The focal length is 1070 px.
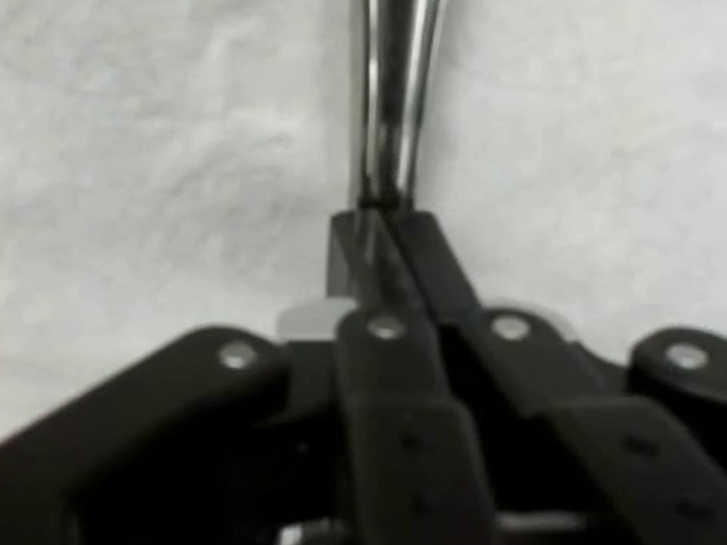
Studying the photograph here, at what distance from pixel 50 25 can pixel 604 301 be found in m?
0.11

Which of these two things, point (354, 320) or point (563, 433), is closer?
point (563, 433)

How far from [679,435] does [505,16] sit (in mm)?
85

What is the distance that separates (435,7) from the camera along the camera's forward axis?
0.509ft

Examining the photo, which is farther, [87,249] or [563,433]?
[87,249]

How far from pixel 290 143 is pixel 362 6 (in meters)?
0.03

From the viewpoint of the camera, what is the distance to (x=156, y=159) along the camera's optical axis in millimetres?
171

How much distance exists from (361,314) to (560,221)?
2.62 inches

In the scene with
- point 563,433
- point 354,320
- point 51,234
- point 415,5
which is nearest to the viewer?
point 563,433

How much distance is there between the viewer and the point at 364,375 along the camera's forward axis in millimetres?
119

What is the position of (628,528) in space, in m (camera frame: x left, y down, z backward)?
(-0.021, 0.021, -0.095)

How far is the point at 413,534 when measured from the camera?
8.9 centimetres

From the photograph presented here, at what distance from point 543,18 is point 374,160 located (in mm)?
36

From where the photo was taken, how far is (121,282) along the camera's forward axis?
0.18m

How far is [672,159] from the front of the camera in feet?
0.62

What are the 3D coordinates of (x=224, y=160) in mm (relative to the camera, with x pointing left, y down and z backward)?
(23, -18, -173)

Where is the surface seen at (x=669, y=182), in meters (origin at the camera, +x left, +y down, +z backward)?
(-0.051, -0.016, -0.190)

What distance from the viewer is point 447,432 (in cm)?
10.3

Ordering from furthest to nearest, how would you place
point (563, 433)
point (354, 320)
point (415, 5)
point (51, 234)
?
point (51, 234)
point (415, 5)
point (354, 320)
point (563, 433)

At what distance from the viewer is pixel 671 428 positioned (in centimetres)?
10.9

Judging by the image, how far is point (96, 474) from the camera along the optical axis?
0.10 metres

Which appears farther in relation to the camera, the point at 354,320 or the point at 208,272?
the point at 208,272

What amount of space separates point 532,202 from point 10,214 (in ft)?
0.29
